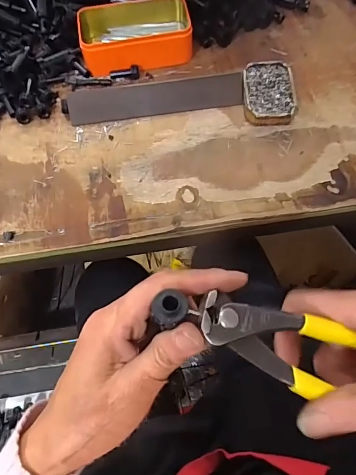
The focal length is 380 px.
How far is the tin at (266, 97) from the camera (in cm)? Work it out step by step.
Endpoints: (271, 60), (271, 125)
Real size ≈ 8.1 cm
Size in pixels = 125 − 60 = 65 px
Distance from the camera = focal length × real size ÷ size in pixels = 380 × 8.1 ÷ 65 = 47.4 cm
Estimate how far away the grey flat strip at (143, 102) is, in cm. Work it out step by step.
Endpoints: (67, 108), (242, 89)
Real size ≈ 22.2 cm
Size in pixels = √((242 − 67)² + (108 − 89)²) = 176 px
Distance from the camera = focal length × real size ÷ size in pixels = 380 × 22.2 ÷ 176 = 47.9 cm
